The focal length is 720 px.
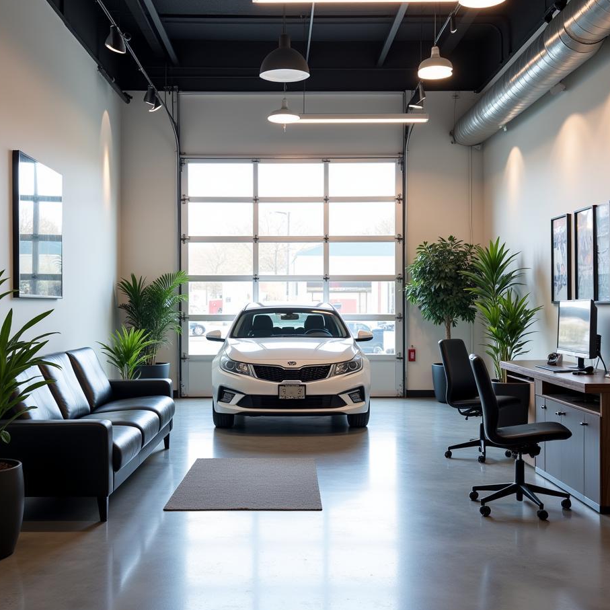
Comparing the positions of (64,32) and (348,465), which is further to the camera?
(64,32)

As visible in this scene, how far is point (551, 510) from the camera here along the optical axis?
4.47 meters

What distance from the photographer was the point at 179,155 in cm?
1000

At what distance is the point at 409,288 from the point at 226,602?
7001 millimetres

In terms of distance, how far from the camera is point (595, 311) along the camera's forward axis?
17.1ft

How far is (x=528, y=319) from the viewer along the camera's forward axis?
7.76 metres

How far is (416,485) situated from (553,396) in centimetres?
119

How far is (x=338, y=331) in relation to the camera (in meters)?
7.73

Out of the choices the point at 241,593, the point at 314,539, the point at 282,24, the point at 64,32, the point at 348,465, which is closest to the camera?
the point at 241,593

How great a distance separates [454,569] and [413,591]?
1.18ft

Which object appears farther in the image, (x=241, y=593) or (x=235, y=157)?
(x=235, y=157)

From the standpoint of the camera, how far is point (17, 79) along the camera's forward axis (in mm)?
5712

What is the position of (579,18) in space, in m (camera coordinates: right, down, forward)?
(2.16, -2.25, 5.71)

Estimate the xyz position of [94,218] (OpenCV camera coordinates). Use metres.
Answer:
(-2.43, -0.99, 8.31)

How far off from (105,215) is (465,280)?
4.58 m

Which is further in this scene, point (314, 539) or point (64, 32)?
point (64, 32)

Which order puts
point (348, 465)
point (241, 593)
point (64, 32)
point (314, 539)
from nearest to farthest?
point (241, 593)
point (314, 539)
point (348, 465)
point (64, 32)

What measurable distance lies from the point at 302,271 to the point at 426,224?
185cm

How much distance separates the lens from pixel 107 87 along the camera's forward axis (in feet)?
29.3

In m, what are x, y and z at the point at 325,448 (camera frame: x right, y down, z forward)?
(0.18, 1.25, 6.36)

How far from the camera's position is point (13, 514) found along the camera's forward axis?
3.63 meters

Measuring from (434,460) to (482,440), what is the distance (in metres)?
0.42

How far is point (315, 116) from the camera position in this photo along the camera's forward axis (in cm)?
874
